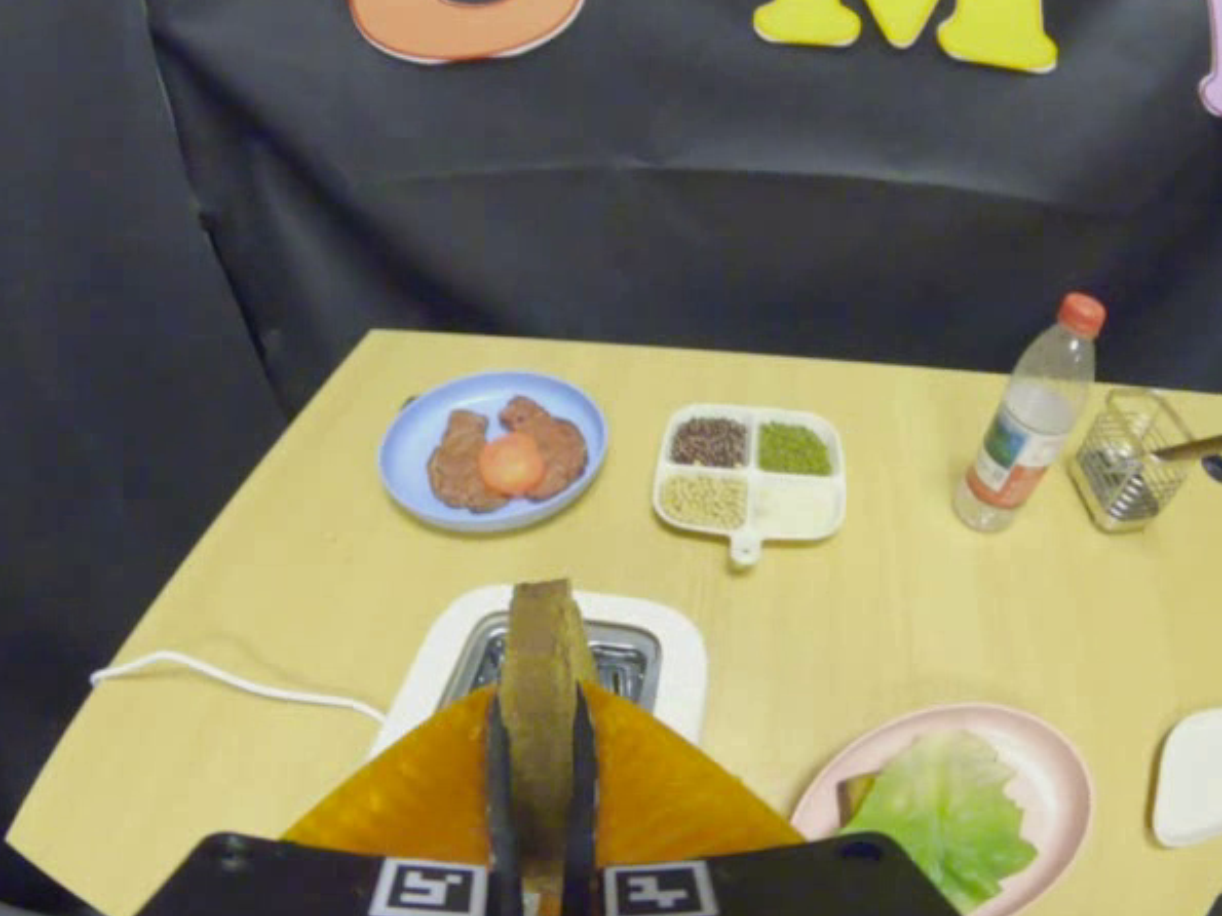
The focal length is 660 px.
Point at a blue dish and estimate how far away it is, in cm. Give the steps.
Location: (481, 391)
Endpoints: (378, 452), (604, 452)
Size in pixels = 604 − 378 = 226 px
Real size ≈ 20.2 cm
Depth = focal length × real size ÷ size in pixels = 660 × 20.2 ÷ 226 = 59.0 cm
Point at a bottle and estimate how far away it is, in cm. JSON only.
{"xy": [1048, 387], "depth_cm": 37.6}
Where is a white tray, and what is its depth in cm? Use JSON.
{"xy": [791, 504], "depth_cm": 50.0}
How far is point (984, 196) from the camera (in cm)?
63.8
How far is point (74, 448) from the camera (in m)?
0.643
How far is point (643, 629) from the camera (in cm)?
25.6
